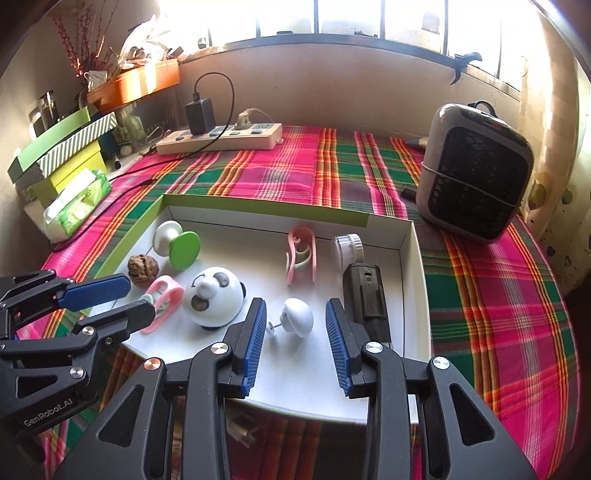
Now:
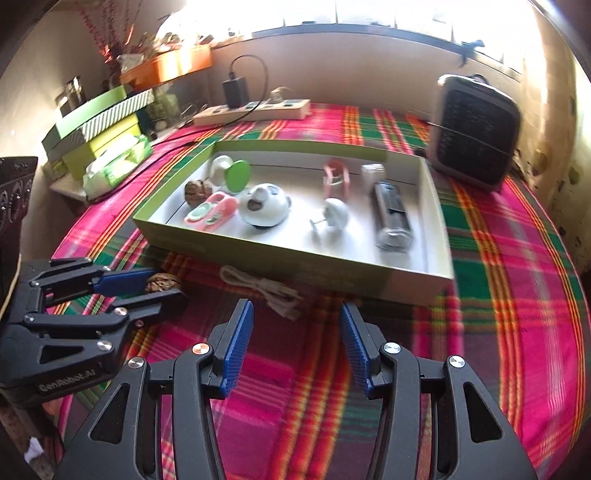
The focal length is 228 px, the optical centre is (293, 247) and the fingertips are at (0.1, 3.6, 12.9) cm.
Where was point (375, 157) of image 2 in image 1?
[353, 221]
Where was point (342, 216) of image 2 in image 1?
[302, 326]
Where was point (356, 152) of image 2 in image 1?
[329, 215]
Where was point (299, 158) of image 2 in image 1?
[260, 220]
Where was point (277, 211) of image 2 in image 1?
[226, 310]
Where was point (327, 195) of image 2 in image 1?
[289, 281]
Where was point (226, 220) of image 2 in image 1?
[173, 312]
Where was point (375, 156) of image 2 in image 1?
[352, 220]
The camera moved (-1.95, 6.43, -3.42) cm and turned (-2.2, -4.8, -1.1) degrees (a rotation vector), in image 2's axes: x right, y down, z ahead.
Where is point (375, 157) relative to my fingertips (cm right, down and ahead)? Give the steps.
Same point in image 1: (353, 221)
Lens distortion: too large to triangulate
Depth ~ 20.6 cm
Right of the camera ~ 8.3 cm
Down from the camera ~ -9.1 cm
From the fingertips = (right, down, depth) - fingertips = (8.3, -9.1, 20.6) - (0.1, 3.6, 12.9) = (8.2, -12.7, 7.7) cm
Would the fingertips close on that exact spot? no
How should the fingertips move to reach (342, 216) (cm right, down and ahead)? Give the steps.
Same point in image 1: (302, 326)
Lens distortion: small
Without the rotation = (302, 326) rotated by (2.2, 4.8, 1.1) degrees = (320, 317)
Disparity in y = 317 - 216 = 101 px
Pixels from centre = 317 - 247 = 70 px
Depth = (focal length * move down - pixels from centre * move ahead) / disparity = (228 * 6.43 - 70 * (-3.42)) / 101 = (1466.04 - (-239.4)) / 101 = 1705.44 / 101 = 16.9 cm
Right of the camera = (x - centre x) * depth / focal length = (342 - 293) * 16.9 / 228 = 3.6 cm
Down from the camera = (y - centre y) * depth / focal length = (216 - 247) * 16.9 / 228 = -2.3 cm
From the fingertips = (right, down, depth) - fingertips = (3.6, -2.3, 16.9) - (0.1, 3.6, 12.9) = (3.5, -5.9, 4.0) cm
Would the fingertips close on that exact spot? no
